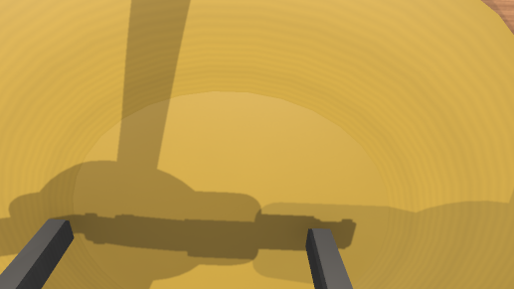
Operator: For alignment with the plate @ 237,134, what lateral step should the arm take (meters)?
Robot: 0.021 m to the right.
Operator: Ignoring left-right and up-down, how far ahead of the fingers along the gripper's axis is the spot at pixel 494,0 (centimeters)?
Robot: Approx. 0.5 cm.
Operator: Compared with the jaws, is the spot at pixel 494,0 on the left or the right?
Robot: Right.
